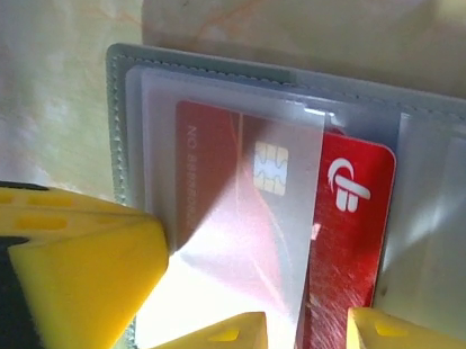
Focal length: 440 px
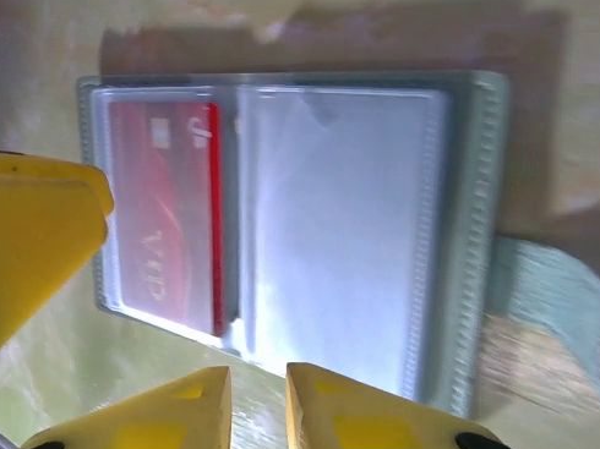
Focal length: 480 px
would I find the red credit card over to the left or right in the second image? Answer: Left.
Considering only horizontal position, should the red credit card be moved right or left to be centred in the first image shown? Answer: Left.
